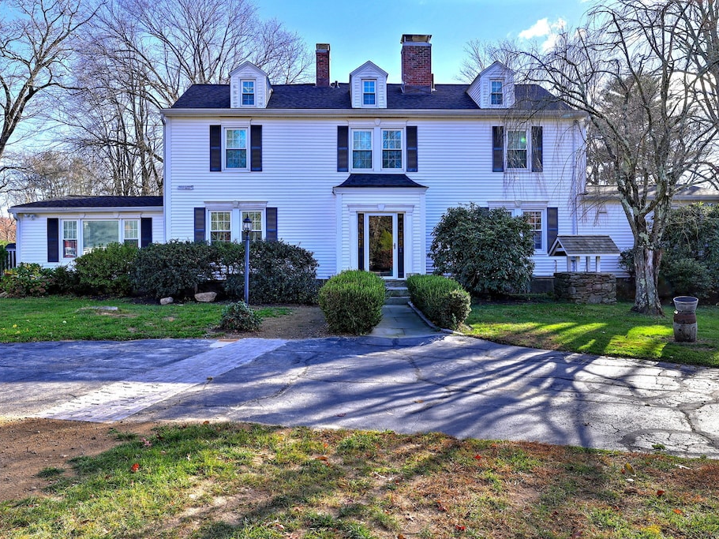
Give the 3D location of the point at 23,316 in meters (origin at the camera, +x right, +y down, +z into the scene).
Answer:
(-7.56, 1.05, 10.83)

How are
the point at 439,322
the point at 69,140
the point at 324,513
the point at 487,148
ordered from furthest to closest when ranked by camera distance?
the point at 69,140
the point at 487,148
the point at 439,322
the point at 324,513

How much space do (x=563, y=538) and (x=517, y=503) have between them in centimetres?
38

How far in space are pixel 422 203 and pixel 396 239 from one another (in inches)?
57.1

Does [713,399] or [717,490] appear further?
[713,399]

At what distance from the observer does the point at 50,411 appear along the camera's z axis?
4.47m

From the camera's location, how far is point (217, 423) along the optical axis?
4081 mm

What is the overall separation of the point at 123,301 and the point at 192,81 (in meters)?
17.8

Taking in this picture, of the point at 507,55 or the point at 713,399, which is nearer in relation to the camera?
the point at 713,399

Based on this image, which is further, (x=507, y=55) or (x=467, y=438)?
(x=507, y=55)

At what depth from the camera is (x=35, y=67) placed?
56.4 feet

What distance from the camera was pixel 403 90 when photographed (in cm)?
1833

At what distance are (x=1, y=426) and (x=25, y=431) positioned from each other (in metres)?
0.29

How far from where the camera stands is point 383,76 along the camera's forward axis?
54.9 ft

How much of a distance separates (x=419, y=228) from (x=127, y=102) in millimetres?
20436

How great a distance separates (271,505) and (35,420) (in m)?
2.75

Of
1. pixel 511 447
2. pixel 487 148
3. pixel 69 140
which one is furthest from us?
pixel 69 140

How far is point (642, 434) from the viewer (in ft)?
13.2

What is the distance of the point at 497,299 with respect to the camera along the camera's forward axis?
46.3ft

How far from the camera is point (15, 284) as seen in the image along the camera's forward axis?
15.7m

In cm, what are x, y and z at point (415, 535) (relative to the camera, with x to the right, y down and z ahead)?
(29, 137, 245)

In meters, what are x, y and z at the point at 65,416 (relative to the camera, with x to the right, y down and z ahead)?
(-2.64, 1.32, 4.33)

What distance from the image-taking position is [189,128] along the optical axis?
16546 millimetres
